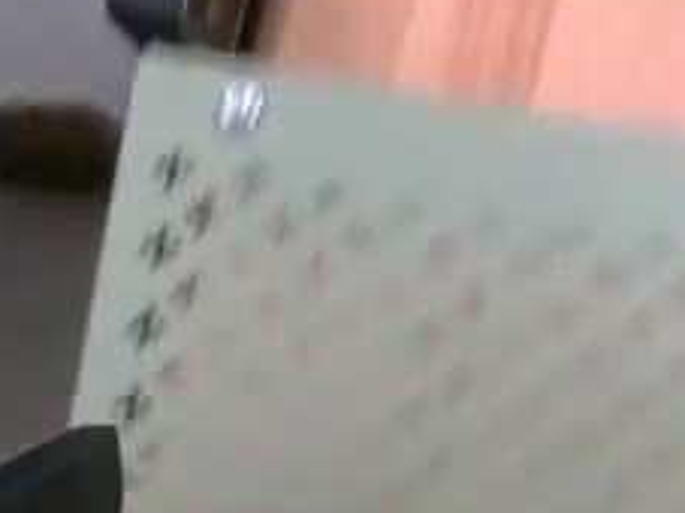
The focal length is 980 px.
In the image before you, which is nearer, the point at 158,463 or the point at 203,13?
the point at 158,463

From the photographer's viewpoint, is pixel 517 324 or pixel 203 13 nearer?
pixel 517 324

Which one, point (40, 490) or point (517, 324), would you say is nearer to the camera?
point (40, 490)

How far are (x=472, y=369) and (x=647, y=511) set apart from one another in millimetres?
42

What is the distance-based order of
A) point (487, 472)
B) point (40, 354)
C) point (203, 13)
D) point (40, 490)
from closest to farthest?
point (40, 490) → point (487, 472) → point (203, 13) → point (40, 354)

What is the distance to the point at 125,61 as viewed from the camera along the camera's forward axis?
1243 mm

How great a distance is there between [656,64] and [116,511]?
0.890 feet

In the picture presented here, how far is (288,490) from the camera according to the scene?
190 millimetres

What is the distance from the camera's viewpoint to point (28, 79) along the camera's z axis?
1.258 meters

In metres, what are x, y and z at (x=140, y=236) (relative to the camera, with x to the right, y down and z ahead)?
(-0.040, -0.004, 0.199)

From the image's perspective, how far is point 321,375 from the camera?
19.1 cm

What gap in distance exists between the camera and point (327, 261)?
19.4cm

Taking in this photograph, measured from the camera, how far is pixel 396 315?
0.191 metres

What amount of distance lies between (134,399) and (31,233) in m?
1.097

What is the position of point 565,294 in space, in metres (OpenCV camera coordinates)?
(0.043, 0.007, 0.187)

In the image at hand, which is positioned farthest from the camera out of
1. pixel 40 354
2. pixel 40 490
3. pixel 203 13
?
pixel 40 354

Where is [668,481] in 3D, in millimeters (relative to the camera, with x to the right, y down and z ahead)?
(61, 42, 180)

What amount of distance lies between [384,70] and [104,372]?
178 millimetres

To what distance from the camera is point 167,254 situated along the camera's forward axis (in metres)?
0.198

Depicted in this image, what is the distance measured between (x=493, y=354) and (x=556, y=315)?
14mm

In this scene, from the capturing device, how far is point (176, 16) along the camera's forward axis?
0.949 feet

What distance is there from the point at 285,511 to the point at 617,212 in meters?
0.086

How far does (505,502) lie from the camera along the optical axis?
0.184 metres
